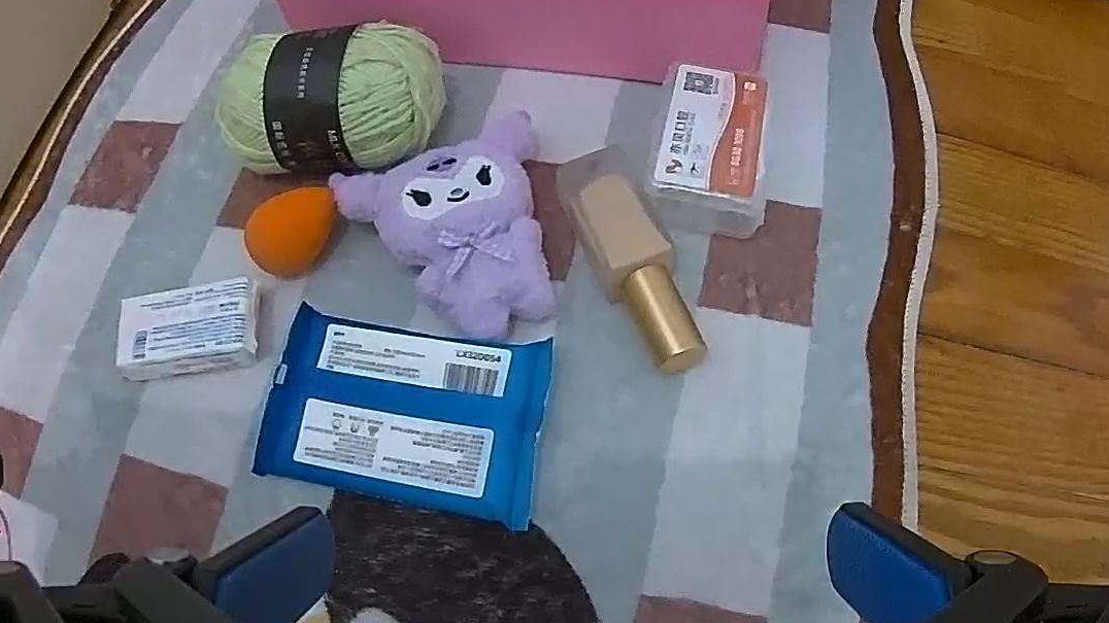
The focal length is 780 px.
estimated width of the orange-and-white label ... 47 millimetres.
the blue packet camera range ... 329 millimetres.
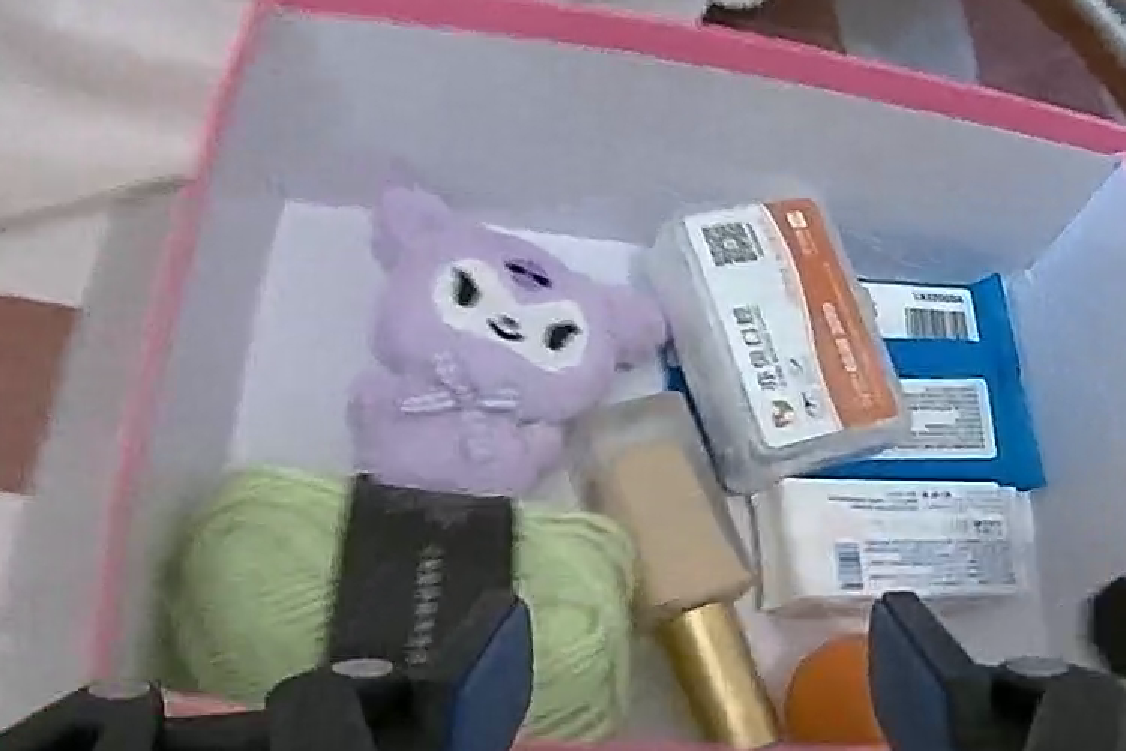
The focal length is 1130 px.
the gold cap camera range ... 318 millimetres.
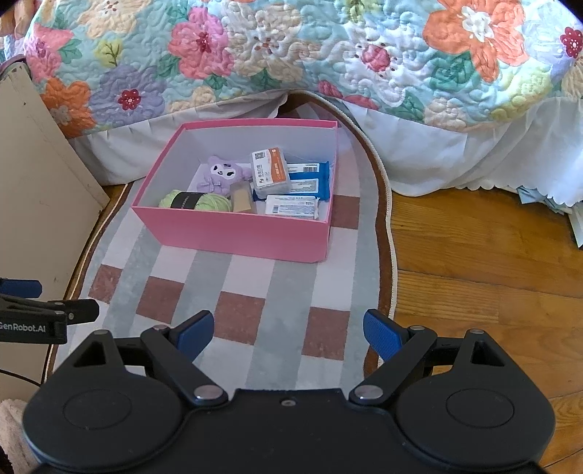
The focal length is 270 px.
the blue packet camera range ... 446 millimetres.
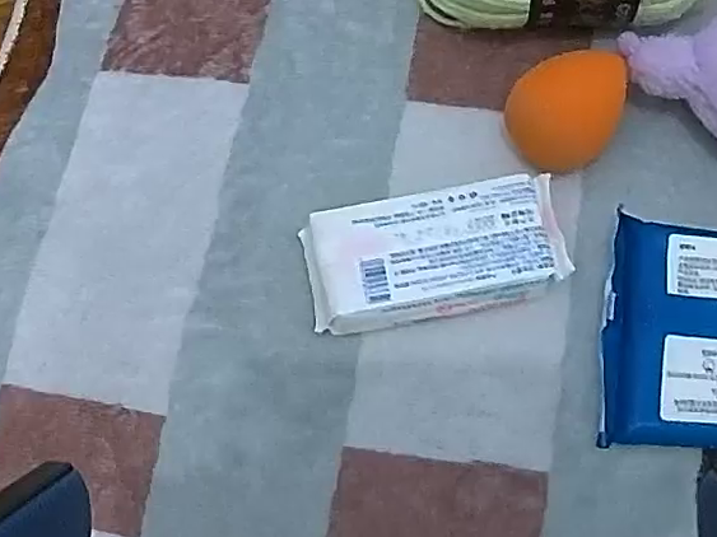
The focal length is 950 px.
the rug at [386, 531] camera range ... 312 millimetres.
